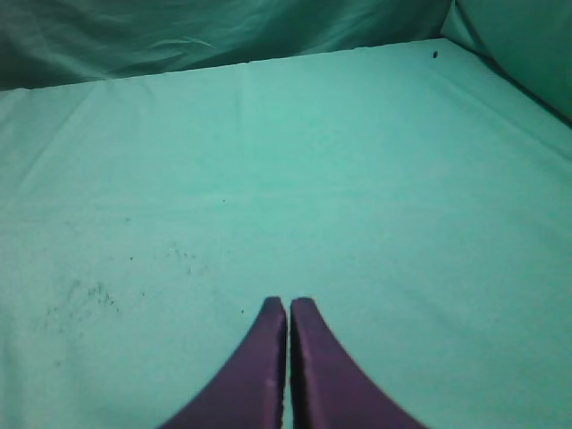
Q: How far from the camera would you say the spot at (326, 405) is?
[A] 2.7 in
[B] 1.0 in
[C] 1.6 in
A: A
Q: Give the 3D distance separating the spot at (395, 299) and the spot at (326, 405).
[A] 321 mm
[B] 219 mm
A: B
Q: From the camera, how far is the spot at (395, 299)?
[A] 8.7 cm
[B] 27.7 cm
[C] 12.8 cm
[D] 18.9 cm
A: B
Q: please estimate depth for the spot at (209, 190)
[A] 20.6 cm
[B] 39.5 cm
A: B
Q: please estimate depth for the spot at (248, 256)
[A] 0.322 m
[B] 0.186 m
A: A
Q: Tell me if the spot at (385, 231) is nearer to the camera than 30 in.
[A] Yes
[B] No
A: A
